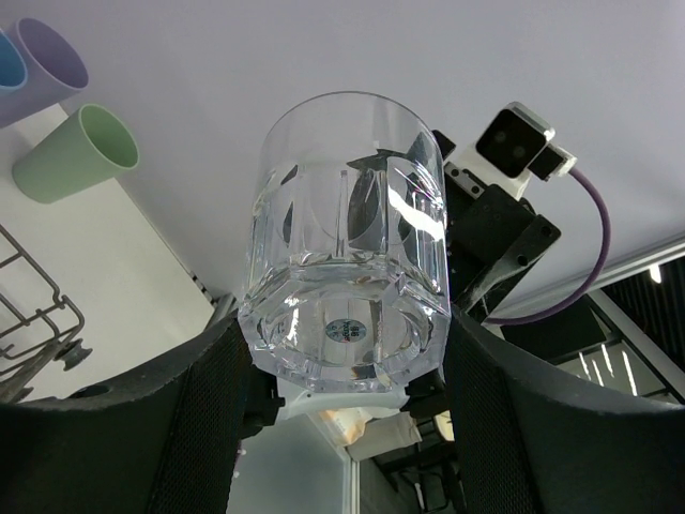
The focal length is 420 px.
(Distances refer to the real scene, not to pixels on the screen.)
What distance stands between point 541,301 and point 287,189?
0.856 metres

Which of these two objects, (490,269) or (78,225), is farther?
(78,225)

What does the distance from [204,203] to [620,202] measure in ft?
2.548

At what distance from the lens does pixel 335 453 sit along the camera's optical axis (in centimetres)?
102.7

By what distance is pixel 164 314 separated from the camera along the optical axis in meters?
0.663

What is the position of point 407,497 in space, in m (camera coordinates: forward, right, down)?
(3.813, 0.535, 2.189)

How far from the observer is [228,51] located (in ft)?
2.192

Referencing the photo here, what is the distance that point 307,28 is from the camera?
25.65 inches

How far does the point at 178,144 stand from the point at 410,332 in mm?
720

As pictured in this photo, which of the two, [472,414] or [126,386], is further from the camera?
[472,414]

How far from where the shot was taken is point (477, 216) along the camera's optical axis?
0.987 feet

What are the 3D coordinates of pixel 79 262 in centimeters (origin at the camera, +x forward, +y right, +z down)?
(55.0, -35.6, 0.6)

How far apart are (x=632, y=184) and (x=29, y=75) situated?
923mm

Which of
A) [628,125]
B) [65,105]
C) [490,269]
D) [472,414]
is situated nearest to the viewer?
[472,414]

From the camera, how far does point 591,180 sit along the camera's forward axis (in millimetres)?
757

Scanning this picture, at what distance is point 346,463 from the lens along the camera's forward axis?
3.437ft

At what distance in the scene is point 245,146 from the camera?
735 mm
